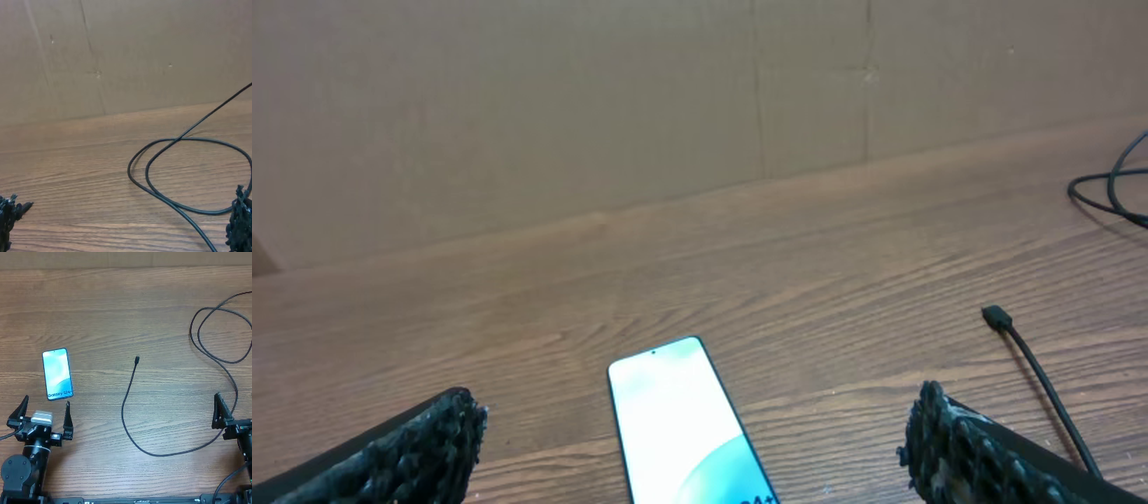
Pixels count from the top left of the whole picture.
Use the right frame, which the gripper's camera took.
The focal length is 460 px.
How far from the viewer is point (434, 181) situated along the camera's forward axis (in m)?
0.582

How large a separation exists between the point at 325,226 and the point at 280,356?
21.7 centimetres

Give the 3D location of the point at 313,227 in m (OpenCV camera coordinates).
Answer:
(-0.509, -0.033, 0.592)

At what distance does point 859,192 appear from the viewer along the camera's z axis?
557 millimetres

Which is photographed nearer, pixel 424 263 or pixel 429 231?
pixel 424 263

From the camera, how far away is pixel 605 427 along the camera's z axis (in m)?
0.308

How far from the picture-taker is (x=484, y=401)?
348 millimetres

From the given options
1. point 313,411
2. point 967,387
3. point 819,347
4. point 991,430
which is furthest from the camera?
point 313,411

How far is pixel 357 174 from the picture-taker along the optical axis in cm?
56.7

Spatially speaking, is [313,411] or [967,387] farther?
[313,411]

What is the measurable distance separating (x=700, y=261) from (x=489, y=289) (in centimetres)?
23.1

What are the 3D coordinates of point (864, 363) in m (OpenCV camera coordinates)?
(0.116, 0.078, 0.321)

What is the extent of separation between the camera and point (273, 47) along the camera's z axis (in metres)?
0.496

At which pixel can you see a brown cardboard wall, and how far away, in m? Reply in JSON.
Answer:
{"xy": [603, 97], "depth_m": 0.560}

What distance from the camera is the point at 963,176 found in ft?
1.806

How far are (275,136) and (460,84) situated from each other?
0.752 feet

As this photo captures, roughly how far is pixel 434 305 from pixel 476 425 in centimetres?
44.8

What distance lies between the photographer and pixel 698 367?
0.330 metres
